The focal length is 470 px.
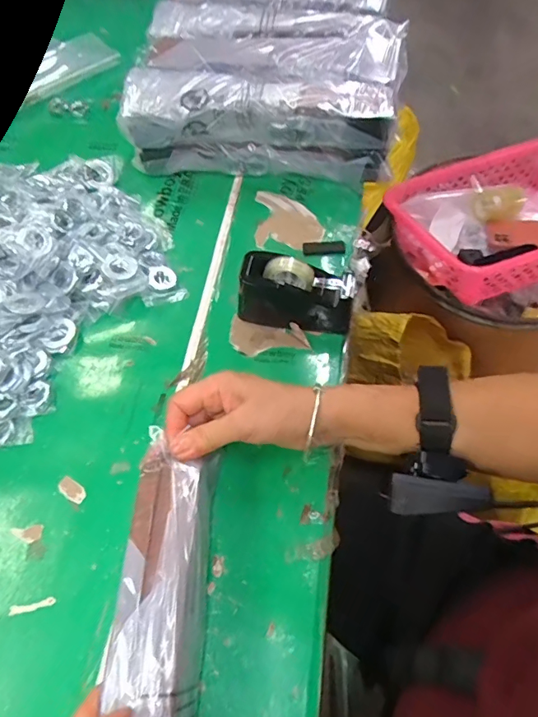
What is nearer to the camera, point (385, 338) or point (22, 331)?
point (22, 331)

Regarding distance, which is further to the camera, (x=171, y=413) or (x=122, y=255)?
(x=122, y=255)

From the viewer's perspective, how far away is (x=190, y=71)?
55.3cm

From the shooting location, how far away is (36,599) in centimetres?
37.3

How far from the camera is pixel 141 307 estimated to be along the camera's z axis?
493mm

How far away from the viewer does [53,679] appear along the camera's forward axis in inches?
13.84

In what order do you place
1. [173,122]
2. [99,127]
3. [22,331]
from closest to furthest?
[22,331]
[173,122]
[99,127]

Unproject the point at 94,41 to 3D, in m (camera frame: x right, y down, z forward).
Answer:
(-0.278, -0.504, 0.754)

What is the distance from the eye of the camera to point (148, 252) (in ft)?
1.728

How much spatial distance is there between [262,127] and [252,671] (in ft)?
1.724

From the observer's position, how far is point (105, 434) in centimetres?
43.8

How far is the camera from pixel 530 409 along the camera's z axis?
341 mm

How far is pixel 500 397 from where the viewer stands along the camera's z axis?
1.158 feet

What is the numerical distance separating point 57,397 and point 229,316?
0.607 ft

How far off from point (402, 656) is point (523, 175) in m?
0.765

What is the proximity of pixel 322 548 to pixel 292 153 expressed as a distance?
1.435ft

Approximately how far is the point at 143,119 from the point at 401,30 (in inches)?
12.77

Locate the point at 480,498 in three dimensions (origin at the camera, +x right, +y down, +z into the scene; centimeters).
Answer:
(15.0, 10.0, 33.8)

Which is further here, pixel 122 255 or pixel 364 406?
pixel 122 255

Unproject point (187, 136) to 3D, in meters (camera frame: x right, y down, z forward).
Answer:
(-0.093, -0.256, 0.545)

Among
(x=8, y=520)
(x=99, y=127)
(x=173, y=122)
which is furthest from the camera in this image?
(x=99, y=127)

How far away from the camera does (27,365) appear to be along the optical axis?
457mm

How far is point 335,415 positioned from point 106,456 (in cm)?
21.2
